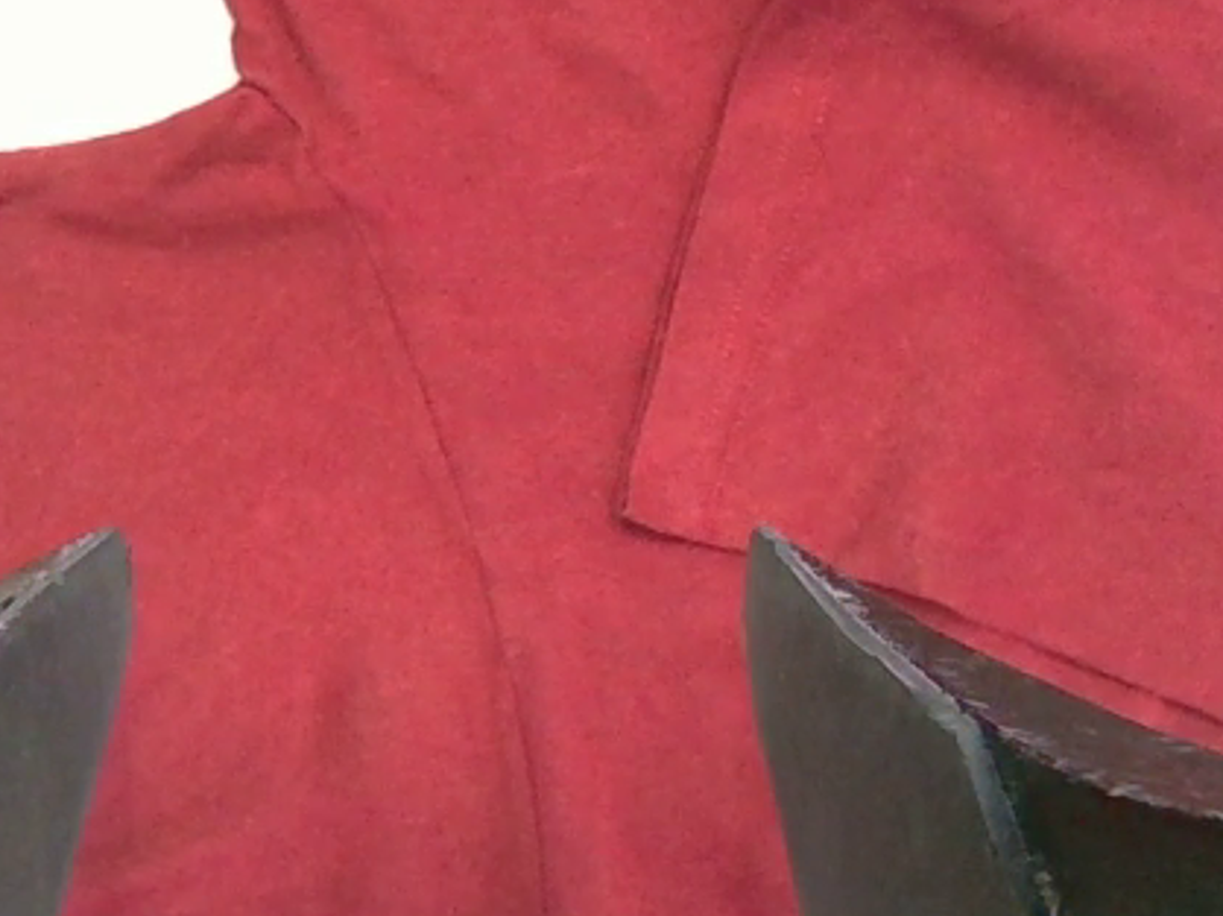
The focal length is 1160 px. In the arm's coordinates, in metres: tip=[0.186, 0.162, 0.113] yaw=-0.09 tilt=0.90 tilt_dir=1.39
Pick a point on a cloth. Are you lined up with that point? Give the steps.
Cloth: pixel (808, 133)
Where the gripper would land, going straight down: (397, 515)
Gap right in the image ≈ 0.092 m
Gap up in the image ≈ 0.085 m
Image right, in the arm's axes = (cos(yaw), sin(yaw)) = (cos(-0.09), sin(-0.09)) = (0.996, -0.090)
Image up, in the arm's axes = (-sin(yaw), cos(yaw)) = (0.090, 0.996)
Move = gap right × image right + gap up × image up = 0.092 × (0.996, -0.090) + 0.085 × (0.090, 0.996) = (0.099, 0.076) m
New position = tip + move = (0.186, 0.162) + (0.099, 0.076) = (0.285, 0.238) m
Length of the move = √(0.099² + 0.076²) = 0.125 m
Lined up (within 0.02 m)? 0.125 ≥ 0.02, so no
